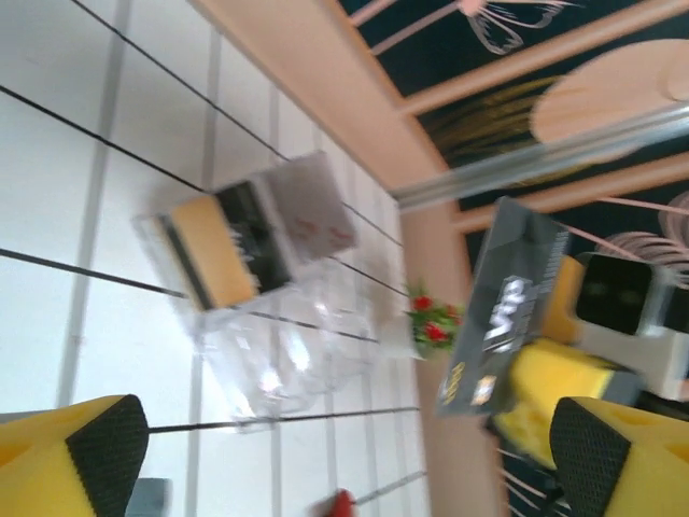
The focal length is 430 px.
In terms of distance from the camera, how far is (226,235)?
1.057 ft

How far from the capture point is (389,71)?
0.584 metres

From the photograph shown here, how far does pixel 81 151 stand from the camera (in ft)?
0.947

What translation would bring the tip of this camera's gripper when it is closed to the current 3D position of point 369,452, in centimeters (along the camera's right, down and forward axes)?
(3.4, 21.4, 45.6)

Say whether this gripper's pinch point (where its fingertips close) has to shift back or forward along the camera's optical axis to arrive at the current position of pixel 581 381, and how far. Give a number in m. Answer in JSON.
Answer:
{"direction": "forward", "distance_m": 0.081}

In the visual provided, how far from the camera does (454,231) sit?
856mm

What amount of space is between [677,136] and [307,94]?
0.618m

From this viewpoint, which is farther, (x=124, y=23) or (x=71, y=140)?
(x=124, y=23)

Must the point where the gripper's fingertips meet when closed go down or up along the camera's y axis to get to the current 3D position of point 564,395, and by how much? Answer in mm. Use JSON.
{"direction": "down", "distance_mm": 22}

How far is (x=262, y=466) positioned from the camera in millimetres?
376

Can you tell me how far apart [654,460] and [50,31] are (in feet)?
1.250

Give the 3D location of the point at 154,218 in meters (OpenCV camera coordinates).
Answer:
(-0.144, -0.033, 0.325)

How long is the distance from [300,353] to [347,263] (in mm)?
184

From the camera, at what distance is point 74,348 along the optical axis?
0.258 metres

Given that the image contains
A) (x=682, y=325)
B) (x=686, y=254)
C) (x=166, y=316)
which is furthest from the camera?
(x=686, y=254)

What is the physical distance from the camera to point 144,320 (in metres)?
0.305

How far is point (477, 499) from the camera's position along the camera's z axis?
69.0 cm

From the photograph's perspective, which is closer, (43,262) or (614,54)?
(43,262)

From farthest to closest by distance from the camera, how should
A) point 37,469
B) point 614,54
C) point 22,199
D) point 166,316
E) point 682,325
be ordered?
point 614,54
point 166,316
point 22,199
point 682,325
point 37,469

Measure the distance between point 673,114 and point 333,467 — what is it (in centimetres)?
76.3

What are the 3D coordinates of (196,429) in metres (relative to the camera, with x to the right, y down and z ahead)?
(-0.112, 0.129, 0.325)

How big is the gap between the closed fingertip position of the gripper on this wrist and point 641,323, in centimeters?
20.2

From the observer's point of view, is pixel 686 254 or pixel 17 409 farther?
pixel 686 254

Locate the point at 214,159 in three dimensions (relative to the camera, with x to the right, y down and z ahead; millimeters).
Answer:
(-123, -97, 408)

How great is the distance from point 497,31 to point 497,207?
19.08 inches

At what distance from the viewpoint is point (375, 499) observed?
1.765 ft

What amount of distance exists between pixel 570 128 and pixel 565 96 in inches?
3.88
